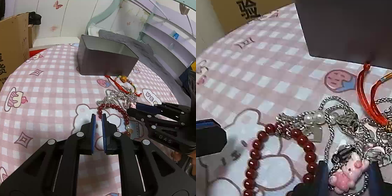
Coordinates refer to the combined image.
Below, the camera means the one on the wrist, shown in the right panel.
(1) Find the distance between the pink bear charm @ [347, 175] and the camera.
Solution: around 117 millimetres
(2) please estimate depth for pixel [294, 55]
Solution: around 221 millimetres
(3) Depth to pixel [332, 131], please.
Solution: around 146 millimetres
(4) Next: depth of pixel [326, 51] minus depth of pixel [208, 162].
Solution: around 36 millimetres
